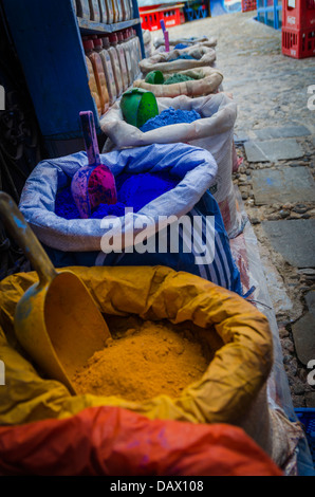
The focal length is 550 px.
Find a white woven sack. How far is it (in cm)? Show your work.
Location: (195, 135)
Opposite edges: (116, 103), (245, 220)
Size in pixels = √((245 - 116)² + (220 - 103)²) = 174 px
Physical size ≈ 58.8 cm
Distance = focal length × physical size / size in pixels = 550 × 58.8 / 174 = 185.9 cm
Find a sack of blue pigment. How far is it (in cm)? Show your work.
Location: (137, 216)
Opposite edges: (21, 199), (222, 224)
Size in pixels = √((222 - 21)² + (224 - 199)²) = 203 px
Physical size ≈ 53.0 cm
Distance = focal length × physical size / size in pixels = 550 × 53.0 / 203 = 143.6 cm
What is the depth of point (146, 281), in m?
1.29
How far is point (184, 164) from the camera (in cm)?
155.5
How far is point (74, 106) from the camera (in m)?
1.84
